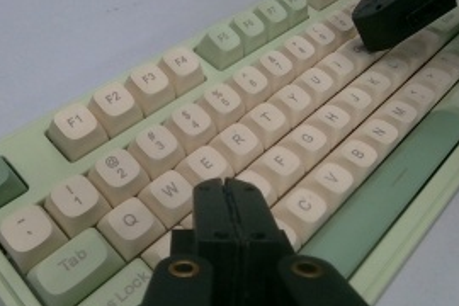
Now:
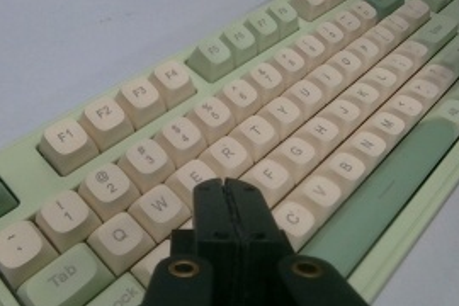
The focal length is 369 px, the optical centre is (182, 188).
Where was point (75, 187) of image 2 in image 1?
[85, 172]
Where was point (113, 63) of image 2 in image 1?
[120, 52]
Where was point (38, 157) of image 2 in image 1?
[47, 142]
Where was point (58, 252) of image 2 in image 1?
[68, 237]
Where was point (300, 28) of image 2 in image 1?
[309, 16]
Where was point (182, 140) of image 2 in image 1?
[192, 126]
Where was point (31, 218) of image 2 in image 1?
[40, 203]
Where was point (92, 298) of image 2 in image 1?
[104, 282]
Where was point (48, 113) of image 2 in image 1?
[55, 101]
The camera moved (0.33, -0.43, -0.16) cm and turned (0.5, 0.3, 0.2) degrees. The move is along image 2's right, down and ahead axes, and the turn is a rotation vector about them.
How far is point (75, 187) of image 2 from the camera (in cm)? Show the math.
In image 1: (85, 172)
Lens distortion: small
With the camera's turn undone = (85, 172) rotated by (-0.5, -0.3, -0.2) degrees = (83, 176)
Parallax in y = 176 - 187 = -11 px
Pixels from centre = 176 - 188 = -12 px
Depth = (focal length · move down - pixels from centre · move ahead) / parallax = (369 · (-0.43) - (-12) · (-0.16)) / (-11) = (-158.67 - 1.92) / (-11) = -160.59 / (-11) = 14.6 cm
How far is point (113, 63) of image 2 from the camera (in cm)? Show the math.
In image 1: (120, 52)
Lens distortion: small
With the camera's turn undone = (120, 52) rotated by (-0.5, -0.3, -0.2) degrees = (118, 56)
Parallax in y = 56 - 63 = -7 px, too small to triangulate
Depth ≈ 23.1 cm
